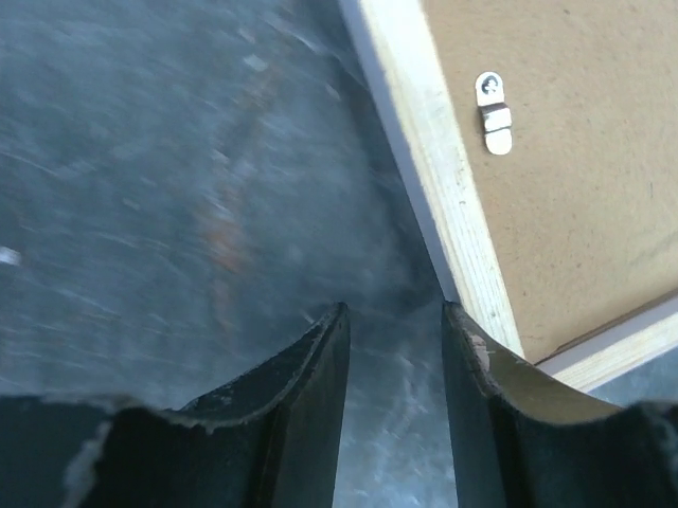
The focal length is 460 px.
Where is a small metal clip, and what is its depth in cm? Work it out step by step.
Pixel: (487, 87)
Endpoints: (486, 72), (503, 153)
Apparent size = sqrt((503 - 486)^2 + (153 - 72)^2) = 83 px
Physical size ≈ 2.5 cm
Depth = focal length * physical size / apparent size = 460 * 2.5 / 83 = 13.9 cm
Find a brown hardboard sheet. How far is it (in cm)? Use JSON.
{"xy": [675, 95], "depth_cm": 15.7}
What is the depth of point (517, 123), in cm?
14.5
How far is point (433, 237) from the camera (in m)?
0.145
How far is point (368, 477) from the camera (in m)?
0.177
